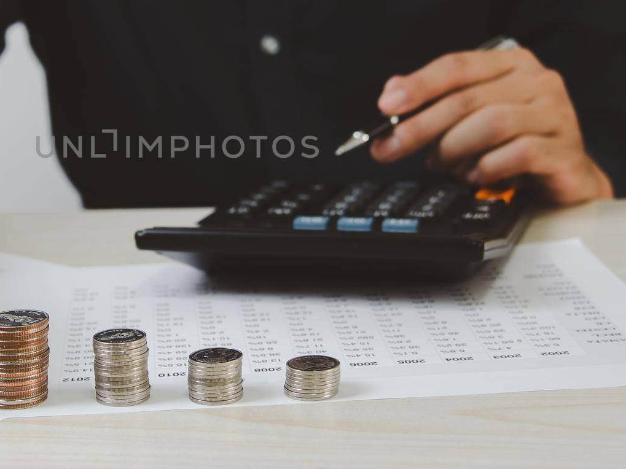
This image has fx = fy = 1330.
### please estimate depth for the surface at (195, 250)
~53.3cm

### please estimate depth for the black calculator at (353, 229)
~54.4cm

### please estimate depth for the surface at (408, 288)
~53.2cm

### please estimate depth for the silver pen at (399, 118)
~66.7cm

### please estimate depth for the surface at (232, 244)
~53.0cm

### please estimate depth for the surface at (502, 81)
~65.8cm

